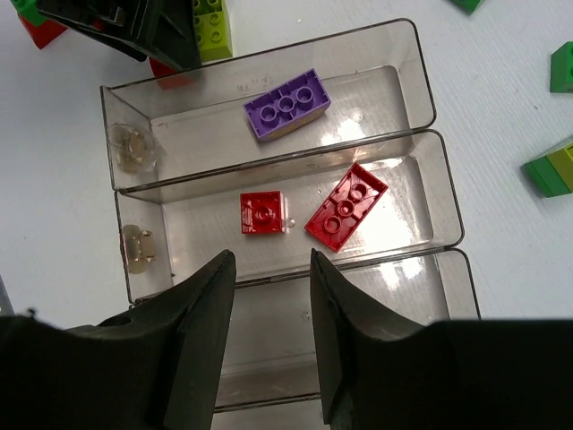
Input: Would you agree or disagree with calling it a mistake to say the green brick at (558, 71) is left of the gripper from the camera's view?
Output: agree
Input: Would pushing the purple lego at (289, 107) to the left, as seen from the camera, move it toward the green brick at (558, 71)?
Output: no
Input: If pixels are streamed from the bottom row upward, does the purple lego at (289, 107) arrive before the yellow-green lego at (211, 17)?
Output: yes
